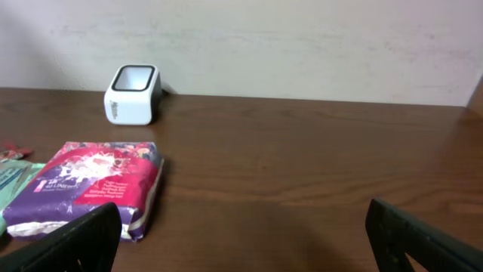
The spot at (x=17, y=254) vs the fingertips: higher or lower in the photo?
lower

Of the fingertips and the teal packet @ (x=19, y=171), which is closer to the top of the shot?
the teal packet @ (x=19, y=171)

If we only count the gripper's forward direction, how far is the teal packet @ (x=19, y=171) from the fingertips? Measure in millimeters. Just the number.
186

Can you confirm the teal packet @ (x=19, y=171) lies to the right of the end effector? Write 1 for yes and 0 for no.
0

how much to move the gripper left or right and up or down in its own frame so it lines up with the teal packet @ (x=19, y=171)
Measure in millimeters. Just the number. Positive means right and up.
-279, -98

